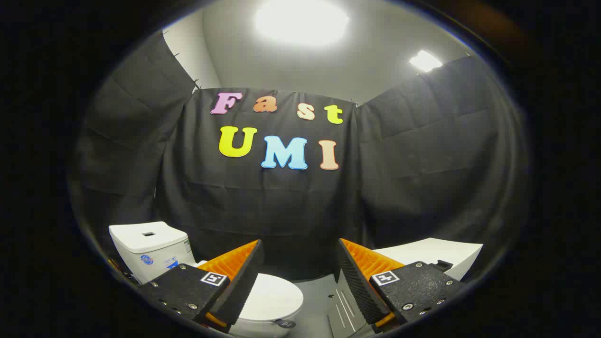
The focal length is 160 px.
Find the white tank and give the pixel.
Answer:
(150, 248)

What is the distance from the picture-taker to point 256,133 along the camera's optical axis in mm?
1265

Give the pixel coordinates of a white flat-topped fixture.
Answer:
(439, 256)

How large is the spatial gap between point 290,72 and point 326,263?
2.989m

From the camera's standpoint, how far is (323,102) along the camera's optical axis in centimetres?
159.0

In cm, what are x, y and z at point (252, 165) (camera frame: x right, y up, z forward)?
(-36.6, 3.4, 115.5)

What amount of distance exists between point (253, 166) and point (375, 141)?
105.4 centimetres

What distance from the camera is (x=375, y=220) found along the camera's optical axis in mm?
988

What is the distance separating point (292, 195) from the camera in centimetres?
113.9

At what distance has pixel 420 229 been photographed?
0.658 metres

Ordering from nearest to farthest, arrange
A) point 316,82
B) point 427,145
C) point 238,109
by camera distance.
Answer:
point 427,145 → point 238,109 → point 316,82

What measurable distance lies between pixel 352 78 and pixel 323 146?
168.9 centimetres

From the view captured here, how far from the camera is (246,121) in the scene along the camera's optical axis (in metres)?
1.289

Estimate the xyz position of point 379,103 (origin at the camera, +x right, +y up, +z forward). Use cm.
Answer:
(79.4, 78.7, 131.8)

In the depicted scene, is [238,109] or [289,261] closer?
[289,261]

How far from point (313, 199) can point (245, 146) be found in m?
0.723

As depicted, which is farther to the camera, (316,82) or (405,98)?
(316,82)

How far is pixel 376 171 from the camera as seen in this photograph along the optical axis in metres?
1.123

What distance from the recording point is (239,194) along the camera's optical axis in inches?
41.51
